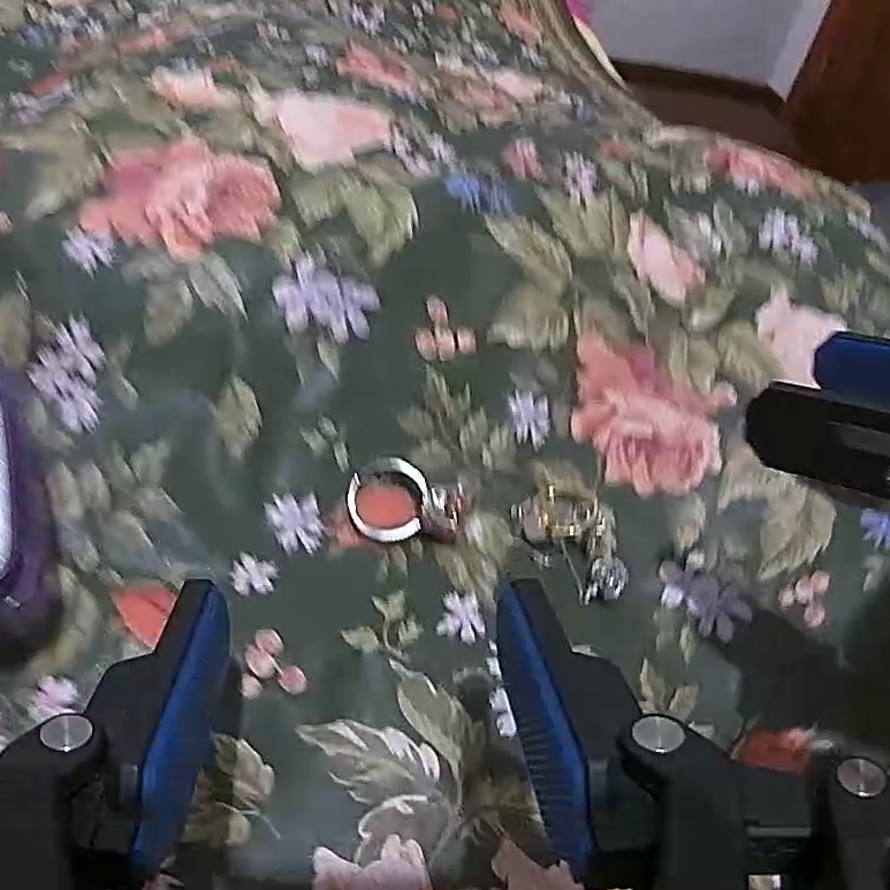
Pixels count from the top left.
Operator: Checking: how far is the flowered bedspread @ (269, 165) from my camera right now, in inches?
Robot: 8.7 inches
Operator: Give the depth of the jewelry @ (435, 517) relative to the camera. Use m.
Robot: 0.181 meters
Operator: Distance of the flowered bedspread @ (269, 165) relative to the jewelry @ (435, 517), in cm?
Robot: 12.6 centimeters
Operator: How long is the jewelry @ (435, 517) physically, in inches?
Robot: 1.3 inches
